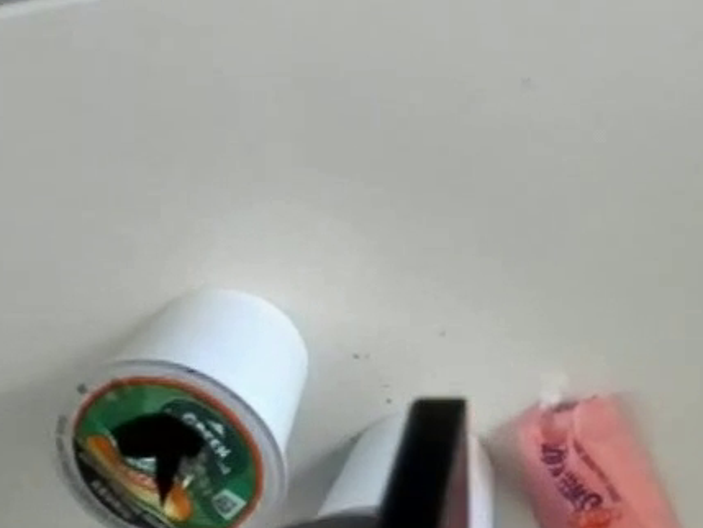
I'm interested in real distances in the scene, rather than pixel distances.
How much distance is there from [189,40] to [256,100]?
0.060 ft

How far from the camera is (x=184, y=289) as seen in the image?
11.59 inches

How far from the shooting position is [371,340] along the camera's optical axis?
0.289m

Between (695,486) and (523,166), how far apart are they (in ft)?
0.309

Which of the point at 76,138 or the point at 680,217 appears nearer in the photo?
the point at 680,217

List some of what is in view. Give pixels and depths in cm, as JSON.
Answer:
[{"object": "pink packet", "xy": [594, 476], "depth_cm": 28.4}]

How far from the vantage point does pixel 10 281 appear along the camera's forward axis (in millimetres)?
304

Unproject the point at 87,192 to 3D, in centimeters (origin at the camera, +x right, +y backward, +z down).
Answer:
(-5.8, -28.9, -1.6)

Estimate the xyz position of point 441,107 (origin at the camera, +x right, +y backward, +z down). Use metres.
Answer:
(0.020, -0.259, -0.033)

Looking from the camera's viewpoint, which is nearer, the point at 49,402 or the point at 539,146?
the point at 539,146

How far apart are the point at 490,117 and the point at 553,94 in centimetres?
1.4

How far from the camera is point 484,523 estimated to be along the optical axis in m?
0.275

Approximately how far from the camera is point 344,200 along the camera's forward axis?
0.901 feet

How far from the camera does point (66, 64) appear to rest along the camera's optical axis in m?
0.276

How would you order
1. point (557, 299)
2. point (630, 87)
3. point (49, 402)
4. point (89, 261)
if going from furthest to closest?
point (49, 402)
point (89, 261)
point (557, 299)
point (630, 87)

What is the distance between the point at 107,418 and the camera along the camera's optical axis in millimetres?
257

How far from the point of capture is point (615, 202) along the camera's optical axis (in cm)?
25.9

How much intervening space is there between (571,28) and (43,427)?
0.170 meters
